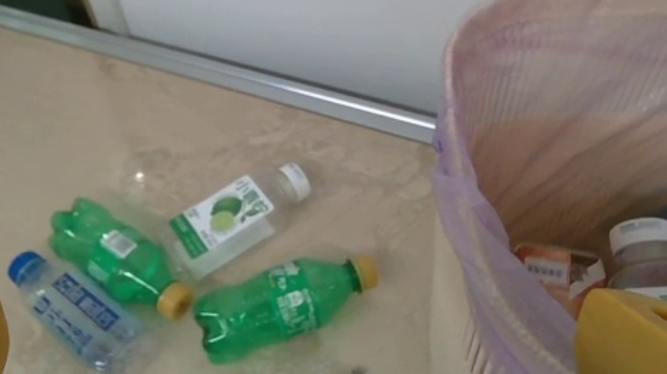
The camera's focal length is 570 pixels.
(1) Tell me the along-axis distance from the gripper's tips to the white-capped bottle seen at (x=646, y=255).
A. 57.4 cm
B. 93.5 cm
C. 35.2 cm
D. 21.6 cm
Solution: D
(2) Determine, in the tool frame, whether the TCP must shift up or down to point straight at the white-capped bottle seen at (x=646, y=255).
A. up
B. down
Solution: B
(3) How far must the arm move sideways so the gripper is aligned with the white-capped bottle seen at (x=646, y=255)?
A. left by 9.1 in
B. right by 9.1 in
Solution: B
